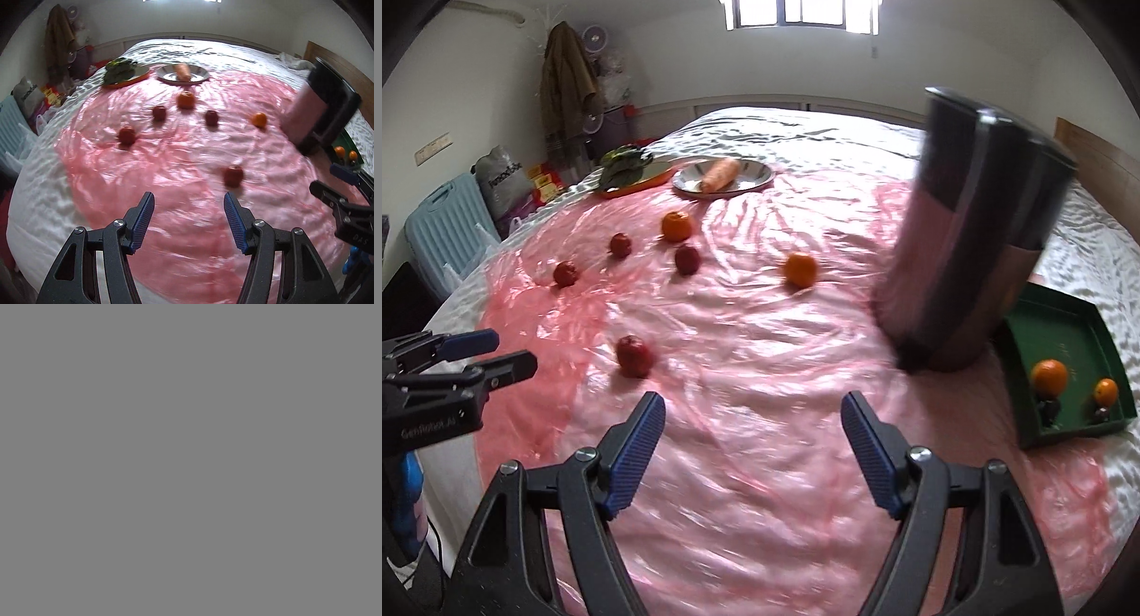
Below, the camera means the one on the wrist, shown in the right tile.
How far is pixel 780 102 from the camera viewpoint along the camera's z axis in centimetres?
156.6

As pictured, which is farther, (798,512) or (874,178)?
(874,178)

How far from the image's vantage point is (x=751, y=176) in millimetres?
554

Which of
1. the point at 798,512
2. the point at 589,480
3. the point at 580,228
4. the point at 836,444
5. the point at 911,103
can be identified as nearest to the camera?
the point at 589,480

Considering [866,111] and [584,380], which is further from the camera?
[866,111]

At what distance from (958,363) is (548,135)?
213.2 centimetres

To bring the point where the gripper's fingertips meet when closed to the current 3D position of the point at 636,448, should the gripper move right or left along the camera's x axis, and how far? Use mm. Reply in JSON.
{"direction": "left", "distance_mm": 39}

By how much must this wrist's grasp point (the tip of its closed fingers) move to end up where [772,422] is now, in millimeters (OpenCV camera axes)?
(12, 34, 58)

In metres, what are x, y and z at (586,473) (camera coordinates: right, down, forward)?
(-0.047, 0.044, 0.063)

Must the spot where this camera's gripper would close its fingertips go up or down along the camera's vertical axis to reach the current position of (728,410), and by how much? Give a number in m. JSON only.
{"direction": "down", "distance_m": 0.028}

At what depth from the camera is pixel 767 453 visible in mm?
171

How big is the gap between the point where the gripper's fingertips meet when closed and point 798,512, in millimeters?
82

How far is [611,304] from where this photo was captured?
281mm

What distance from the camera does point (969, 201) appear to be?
0.100 metres

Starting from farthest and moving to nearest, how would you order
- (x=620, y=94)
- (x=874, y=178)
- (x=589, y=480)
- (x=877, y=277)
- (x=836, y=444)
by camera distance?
(x=620, y=94)
(x=874, y=178)
(x=877, y=277)
(x=836, y=444)
(x=589, y=480)

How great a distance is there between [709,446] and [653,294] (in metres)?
0.178

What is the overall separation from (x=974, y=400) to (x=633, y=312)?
1.099 feet

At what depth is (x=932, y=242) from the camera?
0.597 feet

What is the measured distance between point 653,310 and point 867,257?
0.254 meters

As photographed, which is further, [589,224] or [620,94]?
[620,94]

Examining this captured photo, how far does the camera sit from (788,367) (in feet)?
0.734

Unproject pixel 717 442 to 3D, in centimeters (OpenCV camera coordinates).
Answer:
(-2.3, 8.0, 17.6)

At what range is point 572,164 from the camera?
4.953ft

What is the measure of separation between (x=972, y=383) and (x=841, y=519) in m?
0.185

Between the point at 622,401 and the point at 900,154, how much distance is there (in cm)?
92.0

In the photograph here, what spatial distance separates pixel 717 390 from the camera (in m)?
0.206

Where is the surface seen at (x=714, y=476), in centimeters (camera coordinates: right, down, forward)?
(-2.3, 9.7, 15.9)
